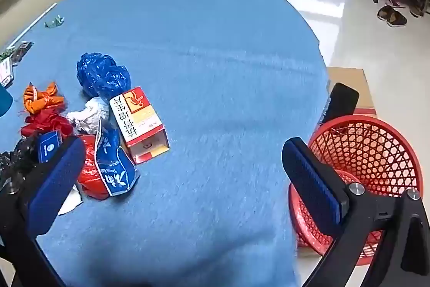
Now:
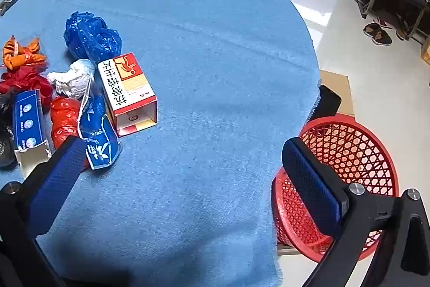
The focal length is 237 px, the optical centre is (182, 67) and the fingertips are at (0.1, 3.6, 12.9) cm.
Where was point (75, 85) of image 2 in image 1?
[92, 122]
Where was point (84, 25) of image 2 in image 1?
[92, 67]
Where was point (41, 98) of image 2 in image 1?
[62, 137]
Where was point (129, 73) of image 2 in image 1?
[137, 105]
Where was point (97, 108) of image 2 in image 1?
[113, 141]
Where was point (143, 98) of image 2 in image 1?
[151, 128]
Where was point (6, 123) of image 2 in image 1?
[33, 162]
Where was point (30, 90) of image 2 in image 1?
[52, 130]
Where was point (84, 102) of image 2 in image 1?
[98, 138]
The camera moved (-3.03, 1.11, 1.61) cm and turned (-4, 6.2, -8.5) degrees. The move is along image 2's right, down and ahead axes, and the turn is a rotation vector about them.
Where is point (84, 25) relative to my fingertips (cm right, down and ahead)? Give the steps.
Same point in image 1: (92, 67)
Lens distortion: too large to triangulate
Estimated depth ≈ 29.8 cm
Right of the camera ≈ -13.2 cm
Down from the camera ≈ -5.6 cm
Offset = (right, down, depth) − fingertips = (-13.2, -5.6, 29.8) − (0.1, 3.6, 12.9) = (-13.3, -9.2, 16.9) cm
Between the fingers? no
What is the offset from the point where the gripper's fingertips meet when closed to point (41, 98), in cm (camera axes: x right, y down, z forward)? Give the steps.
Same point in image 1: (62, 137)
Lens distortion: significant, but it mostly cancels in the depth
Corrected for the turn = (62, 137) rotated by (4, -6.2, 8.5) degrees = (22, 102)
Disparity in x = 22 − 41 = -19 px
Pixels from centre = 22 − 182 = -160 px
Depth = (focal length × move right − pixels from centre × move ahead) / disparity = (237 × (-3.03) − (-160) × 1.61) / (-19) = (-718.11 − (-257.6)) / (-19) = -460.51 / (-19) = 24.2 cm
Right of the camera ≈ -16.5 cm
Down from the camera ≈ 3.6 cm
Offset = (right, down, depth) − fingertips = (-16.5, 3.6, 24.2) − (0.1, 3.6, 12.9) = (-16.6, 0.0, 11.3) cm
Between the fingers? no
